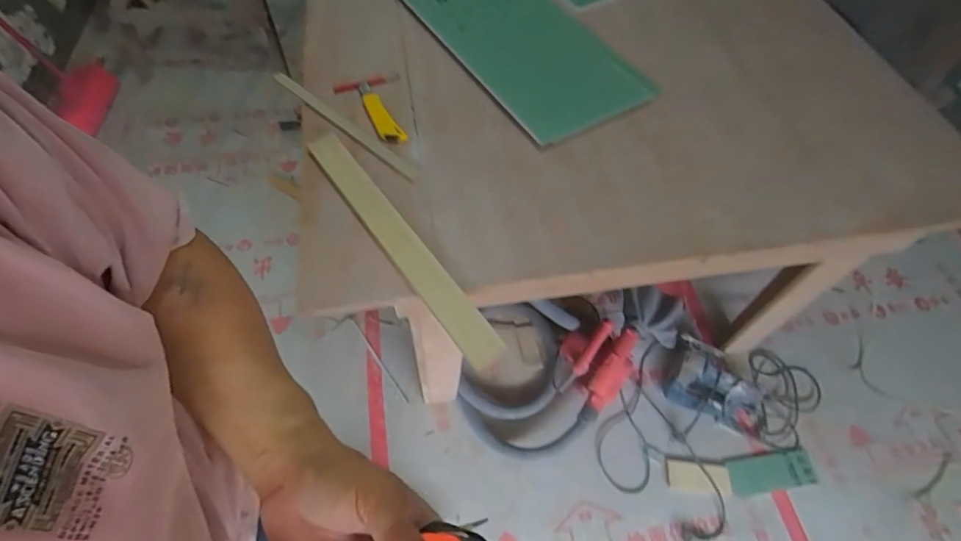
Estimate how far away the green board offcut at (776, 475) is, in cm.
127.1
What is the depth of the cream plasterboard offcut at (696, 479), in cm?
126.1
